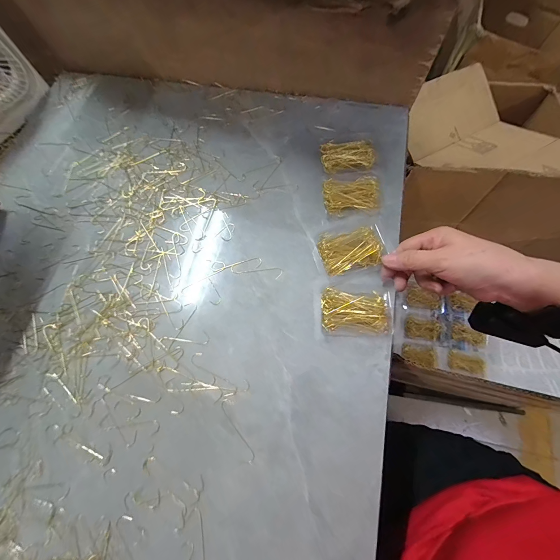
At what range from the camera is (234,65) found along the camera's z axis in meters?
0.443

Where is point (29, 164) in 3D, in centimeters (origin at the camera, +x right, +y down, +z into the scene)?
(-38.4, -17.6, 43.7)

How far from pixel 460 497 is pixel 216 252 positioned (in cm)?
44.4

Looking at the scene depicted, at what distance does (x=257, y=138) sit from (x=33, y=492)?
1.623 ft

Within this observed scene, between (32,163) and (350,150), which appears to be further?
(32,163)

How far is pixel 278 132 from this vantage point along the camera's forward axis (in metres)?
0.431

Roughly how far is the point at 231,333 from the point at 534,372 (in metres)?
0.678

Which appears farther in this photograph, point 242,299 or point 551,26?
point 551,26

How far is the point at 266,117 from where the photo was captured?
44.6 cm

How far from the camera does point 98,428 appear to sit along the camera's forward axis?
0.299 m

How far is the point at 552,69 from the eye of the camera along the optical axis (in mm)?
903

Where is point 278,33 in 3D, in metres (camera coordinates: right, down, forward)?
(-0.003, -0.334, 0.386)

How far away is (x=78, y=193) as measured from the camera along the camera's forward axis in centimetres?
40.9

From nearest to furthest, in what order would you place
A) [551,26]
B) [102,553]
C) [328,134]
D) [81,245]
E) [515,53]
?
[102,553], [81,245], [328,134], [515,53], [551,26]

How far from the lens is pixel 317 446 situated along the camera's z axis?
282mm

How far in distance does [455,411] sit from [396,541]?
74.5 centimetres

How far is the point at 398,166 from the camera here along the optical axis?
1.310 feet

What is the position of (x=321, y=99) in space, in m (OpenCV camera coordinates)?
(0.067, -0.292, 0.460)

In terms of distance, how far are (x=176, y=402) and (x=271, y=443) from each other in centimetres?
10.9

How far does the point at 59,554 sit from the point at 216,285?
291 mm

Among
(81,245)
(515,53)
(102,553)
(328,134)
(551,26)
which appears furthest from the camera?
(551,26)

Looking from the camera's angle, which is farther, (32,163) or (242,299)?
(32,163)

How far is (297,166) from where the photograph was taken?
15.93 inches
